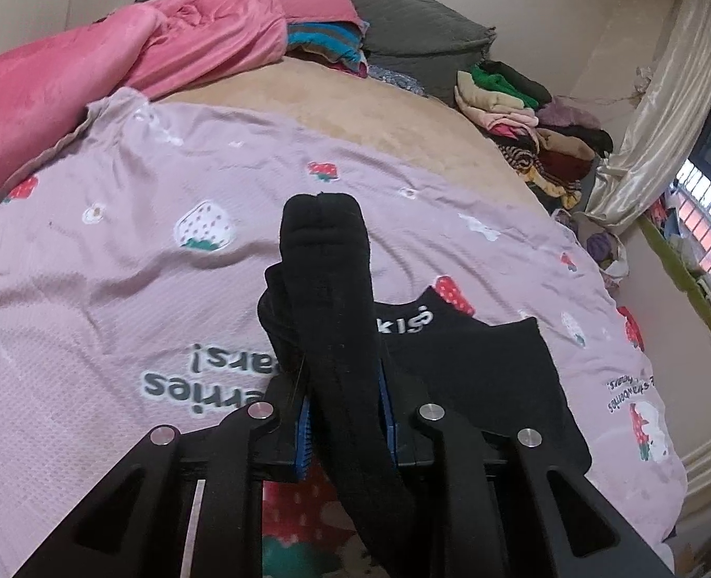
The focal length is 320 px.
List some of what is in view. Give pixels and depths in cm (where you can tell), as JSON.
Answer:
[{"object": "black sock", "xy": [329, 317], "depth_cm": 9.4}, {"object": "pink blanket", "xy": [58, 77]}, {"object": "pink strawberry-print bedsheet", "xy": [84, 280], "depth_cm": 18.2}, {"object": "grey pillow", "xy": [414, 28], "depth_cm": 137.6}, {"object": "window", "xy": [710, 160]}]

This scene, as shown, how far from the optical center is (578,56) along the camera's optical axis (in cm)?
157.5

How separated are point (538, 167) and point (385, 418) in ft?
6.094

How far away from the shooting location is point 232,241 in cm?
27.9

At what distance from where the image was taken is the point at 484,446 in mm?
68

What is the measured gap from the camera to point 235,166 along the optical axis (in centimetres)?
36.4

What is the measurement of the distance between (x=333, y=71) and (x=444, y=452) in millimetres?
1484

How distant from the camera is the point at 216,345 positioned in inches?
8.96

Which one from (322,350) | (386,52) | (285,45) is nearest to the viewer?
(322,350)

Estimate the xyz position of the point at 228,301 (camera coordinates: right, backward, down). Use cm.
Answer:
(-10.5, -25.2, 1.1)

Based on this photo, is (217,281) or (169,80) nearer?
(217,281)

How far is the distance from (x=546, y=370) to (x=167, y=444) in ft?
1.266

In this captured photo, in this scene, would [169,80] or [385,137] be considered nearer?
[169,80]

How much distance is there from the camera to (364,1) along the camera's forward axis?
1.250 metres

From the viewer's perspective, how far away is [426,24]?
1368 millimetres

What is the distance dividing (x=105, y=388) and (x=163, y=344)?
5.9cm

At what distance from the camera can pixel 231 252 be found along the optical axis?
0.272m

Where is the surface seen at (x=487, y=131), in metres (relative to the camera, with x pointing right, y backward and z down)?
(0.689, -1.409, -0.799)
